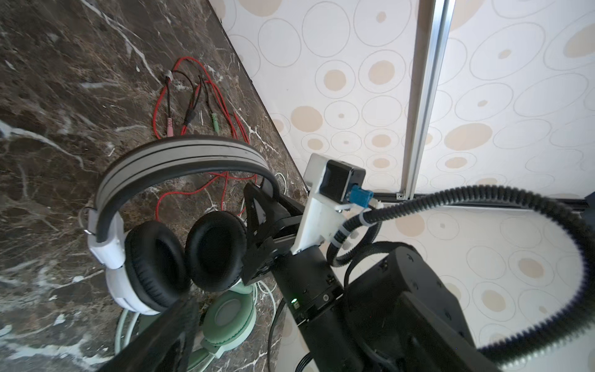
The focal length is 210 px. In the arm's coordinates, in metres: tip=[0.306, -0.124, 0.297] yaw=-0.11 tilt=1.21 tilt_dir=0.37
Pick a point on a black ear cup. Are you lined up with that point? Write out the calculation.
Black ear cup: pixel (215, 242)
Where the gripper would land if it went straight down: (20, 240)
Error right in the picture ≈ 0.121 m
Error up in the picture ≈ -0.018 m
Picture right, in the arm's axes = (cos(yaw), sin(yaw)) = (cos(-0.11), sin(-0.11)) = (0.994, -0.110)
Picture up, in the arm's axes = (-sin(yaw), cos(yaw)) = (0.110, 0.994)
Move = error right * picture right + error up * picture up = 0.121 * (0.994, -0.110) + (-0.018) * (0.110, 0.994) = (0.118, -0.031) m
Goal = tip + move = (0.306, -0.124) + (0.118, -0.031) = (0.424, -0.155) m
Length of the move = sqrt(0.118^2 + (-0.031)^2) = 0.122 m
Lined up (within 0.02 m)? 0.122 >= 0.02, so no
